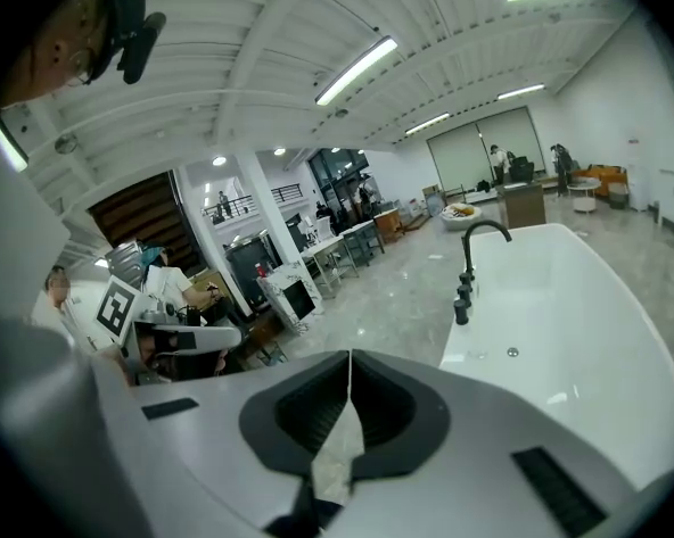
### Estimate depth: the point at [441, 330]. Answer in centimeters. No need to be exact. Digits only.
116

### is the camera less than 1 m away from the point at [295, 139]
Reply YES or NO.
NO.

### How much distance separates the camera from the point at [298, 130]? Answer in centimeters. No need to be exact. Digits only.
262

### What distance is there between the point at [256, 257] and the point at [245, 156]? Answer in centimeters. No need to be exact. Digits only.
149

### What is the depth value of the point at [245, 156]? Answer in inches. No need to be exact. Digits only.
81

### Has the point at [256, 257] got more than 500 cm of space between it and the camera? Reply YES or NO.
NO.

